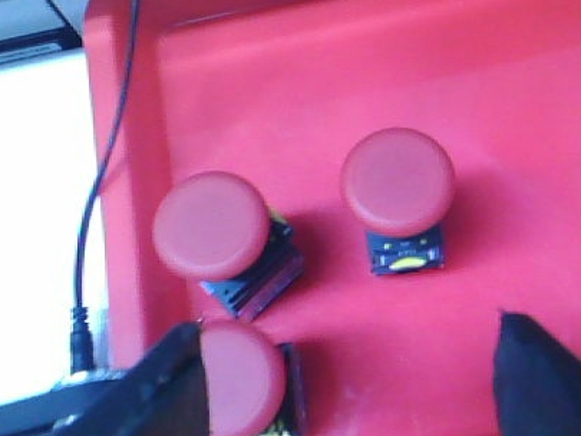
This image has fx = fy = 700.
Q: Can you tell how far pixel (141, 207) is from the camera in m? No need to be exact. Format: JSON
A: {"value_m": 0.30}
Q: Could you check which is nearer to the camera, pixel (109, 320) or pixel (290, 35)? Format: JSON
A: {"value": "pixel (109, 320)"}
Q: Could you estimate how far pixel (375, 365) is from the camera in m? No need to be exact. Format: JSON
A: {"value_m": 0.29}
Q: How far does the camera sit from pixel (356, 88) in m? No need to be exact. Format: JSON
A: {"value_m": 0.33}
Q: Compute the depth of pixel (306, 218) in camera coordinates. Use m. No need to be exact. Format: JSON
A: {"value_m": 0.31}
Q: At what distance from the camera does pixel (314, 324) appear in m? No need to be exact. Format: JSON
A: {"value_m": 0.30}
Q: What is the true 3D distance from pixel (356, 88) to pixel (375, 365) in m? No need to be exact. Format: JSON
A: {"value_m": 0.13}
